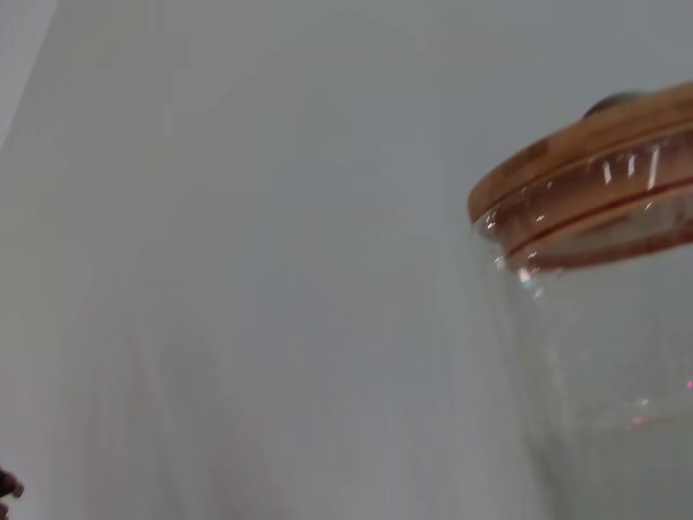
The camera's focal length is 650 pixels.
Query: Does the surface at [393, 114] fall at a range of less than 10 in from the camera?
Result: No.
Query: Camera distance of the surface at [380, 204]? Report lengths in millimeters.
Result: Roughly 556 mm.
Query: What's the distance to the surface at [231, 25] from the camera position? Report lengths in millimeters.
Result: Roughly 759 mm.
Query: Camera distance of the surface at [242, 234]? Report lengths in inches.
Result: Roughly 27.9 in.
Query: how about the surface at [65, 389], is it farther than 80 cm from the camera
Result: Yes.
